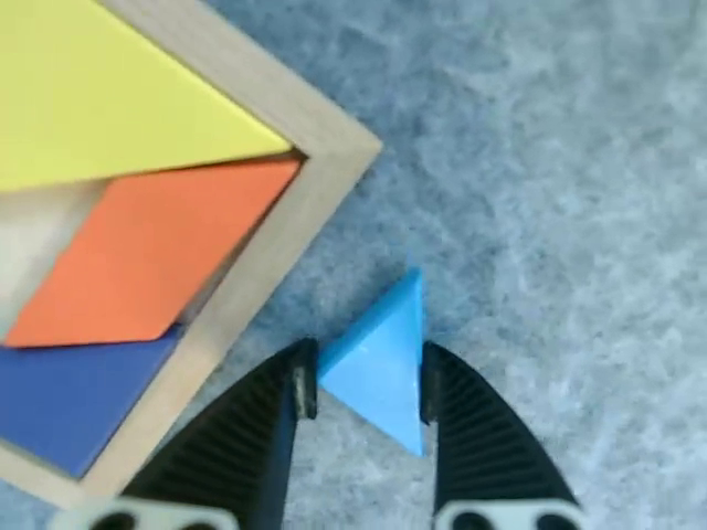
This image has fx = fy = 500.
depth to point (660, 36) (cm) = 9.3
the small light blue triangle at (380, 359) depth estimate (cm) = 10.6
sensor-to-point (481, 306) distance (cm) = 11.3
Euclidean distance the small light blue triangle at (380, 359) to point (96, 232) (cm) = 6.2
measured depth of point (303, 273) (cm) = 11.0
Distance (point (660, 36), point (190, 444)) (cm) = 11.3
